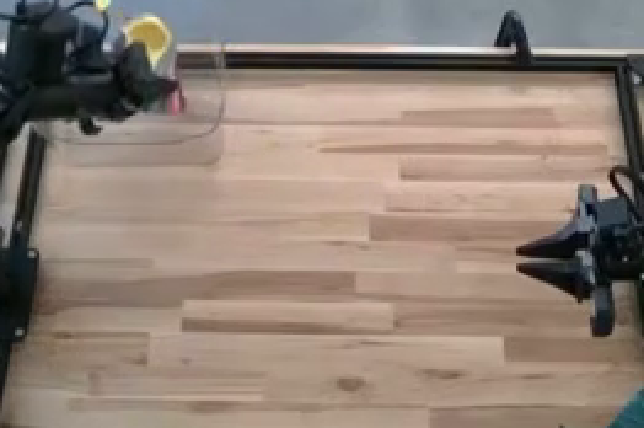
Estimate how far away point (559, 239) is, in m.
0.904
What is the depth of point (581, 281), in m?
0.858
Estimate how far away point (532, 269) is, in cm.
89.8
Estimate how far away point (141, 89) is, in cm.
88.9
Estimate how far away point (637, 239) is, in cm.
81.5
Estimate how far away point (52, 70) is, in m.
0.856
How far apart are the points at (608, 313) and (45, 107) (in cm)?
65.2
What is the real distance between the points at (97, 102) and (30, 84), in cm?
9.8
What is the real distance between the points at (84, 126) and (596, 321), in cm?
65.3
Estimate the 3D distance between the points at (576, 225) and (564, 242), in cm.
2.6
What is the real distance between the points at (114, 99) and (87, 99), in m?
0.033
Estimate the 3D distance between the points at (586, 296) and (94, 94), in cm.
60.9
